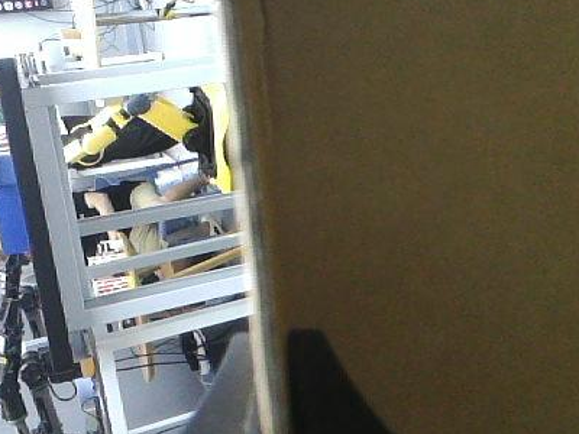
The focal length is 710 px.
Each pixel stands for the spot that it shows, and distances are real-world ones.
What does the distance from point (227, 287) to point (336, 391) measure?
1.85 m

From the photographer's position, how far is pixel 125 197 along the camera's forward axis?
375.4cm

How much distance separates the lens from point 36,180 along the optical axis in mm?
1678

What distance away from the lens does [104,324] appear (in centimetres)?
184.2

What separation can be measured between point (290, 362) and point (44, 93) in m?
1.72

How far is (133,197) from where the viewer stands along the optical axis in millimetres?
3744

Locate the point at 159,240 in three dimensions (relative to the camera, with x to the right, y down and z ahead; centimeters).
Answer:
(-66.5, 12.2, 366.0)

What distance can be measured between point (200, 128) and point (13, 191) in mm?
1575

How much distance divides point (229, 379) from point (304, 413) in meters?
0.01

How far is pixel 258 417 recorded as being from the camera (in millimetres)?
89

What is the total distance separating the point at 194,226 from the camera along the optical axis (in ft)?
12.39

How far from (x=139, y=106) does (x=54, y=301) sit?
1.75 meters

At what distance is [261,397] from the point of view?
0.306 ft

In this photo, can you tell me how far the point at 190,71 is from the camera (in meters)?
1.95

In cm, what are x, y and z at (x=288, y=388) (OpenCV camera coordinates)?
(0.0, 2.3, 9.8)

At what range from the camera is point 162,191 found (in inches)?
148.01

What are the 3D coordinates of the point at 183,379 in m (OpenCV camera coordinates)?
(-0.486, 0.744, 3.286)
